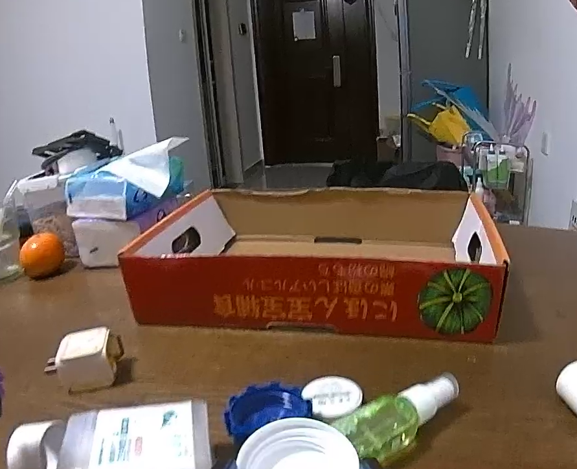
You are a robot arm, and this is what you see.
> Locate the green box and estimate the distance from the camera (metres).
This photo doesn't show any green box.
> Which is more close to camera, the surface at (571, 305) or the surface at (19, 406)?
the surface at (19, 406)
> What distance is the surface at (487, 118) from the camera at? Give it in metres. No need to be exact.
2.74 metres
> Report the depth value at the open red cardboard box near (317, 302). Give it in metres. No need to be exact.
0.38 metres
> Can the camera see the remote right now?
no
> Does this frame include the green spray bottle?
yes
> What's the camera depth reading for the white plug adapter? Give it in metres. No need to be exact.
0.34 metres
